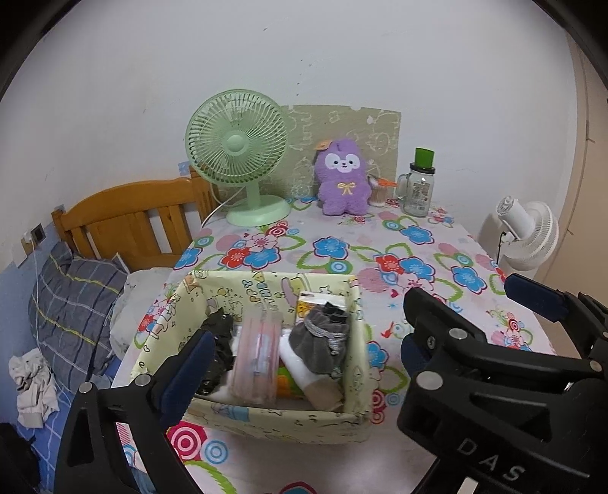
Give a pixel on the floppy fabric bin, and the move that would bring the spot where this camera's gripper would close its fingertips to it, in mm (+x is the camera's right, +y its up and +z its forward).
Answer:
(265, 425), offset (-29, -83, 10)

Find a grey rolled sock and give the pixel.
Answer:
[321,336]

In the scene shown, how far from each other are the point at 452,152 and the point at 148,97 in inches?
39.06

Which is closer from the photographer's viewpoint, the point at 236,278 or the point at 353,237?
the point at 236,278

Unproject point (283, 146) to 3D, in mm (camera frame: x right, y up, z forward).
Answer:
(-48, 247, 438)

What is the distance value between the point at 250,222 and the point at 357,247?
0.263m

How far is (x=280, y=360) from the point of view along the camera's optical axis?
0.227 meters

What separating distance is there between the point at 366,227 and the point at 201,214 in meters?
0.504

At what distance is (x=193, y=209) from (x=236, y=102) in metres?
0.441

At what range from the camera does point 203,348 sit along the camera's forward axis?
9.5cm

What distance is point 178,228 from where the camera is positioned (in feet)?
2.350

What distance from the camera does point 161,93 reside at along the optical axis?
458 mm

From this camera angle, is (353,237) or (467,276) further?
(353,237)

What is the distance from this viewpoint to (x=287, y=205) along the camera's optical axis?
23.86 inches

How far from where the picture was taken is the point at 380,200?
0.624 m

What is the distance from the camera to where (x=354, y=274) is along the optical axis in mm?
398

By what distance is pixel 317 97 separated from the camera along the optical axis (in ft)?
1.712

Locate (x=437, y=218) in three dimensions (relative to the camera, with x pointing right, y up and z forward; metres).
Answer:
(0.369, 0.132, 0.578)

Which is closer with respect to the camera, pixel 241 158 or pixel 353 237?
pixel 241 158
